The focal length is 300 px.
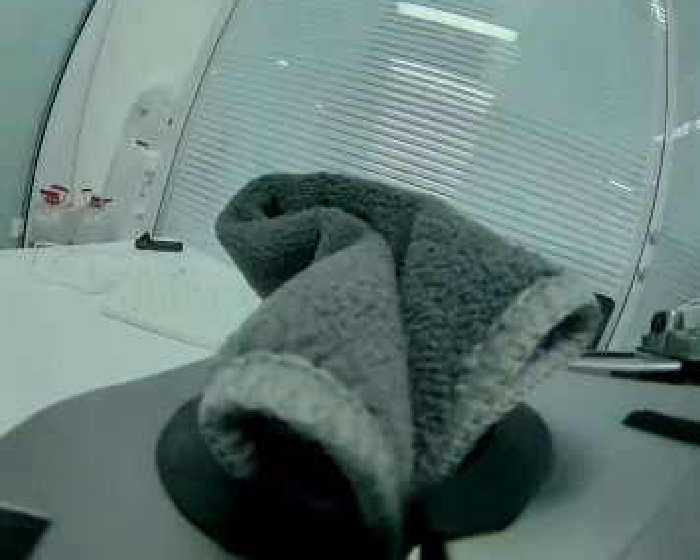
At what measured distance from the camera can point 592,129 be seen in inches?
20.66

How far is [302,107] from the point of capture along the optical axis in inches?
24.96

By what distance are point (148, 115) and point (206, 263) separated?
1551 mm

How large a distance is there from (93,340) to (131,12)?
1899 millimetres

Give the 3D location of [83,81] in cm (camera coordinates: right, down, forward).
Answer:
(-152.1, -99.0, 106.6)

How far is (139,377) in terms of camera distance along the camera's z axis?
1.072 feet

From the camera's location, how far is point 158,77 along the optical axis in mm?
1349

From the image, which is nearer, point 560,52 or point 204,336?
point 204,336

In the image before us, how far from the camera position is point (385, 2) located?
53.1 cm

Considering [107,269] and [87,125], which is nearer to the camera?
[107,269]

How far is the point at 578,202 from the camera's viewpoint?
0.575m

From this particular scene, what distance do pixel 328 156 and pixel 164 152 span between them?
499mm

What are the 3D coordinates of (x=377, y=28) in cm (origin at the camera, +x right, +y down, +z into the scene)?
(7.2, -60.5, 55.4)

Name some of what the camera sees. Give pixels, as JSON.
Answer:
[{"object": "cloth", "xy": [377, 332]}]

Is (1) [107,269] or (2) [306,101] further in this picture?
(2) [306,101]

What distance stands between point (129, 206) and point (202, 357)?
184.6cm

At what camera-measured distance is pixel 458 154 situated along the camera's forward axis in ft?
1.970

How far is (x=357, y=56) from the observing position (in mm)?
580
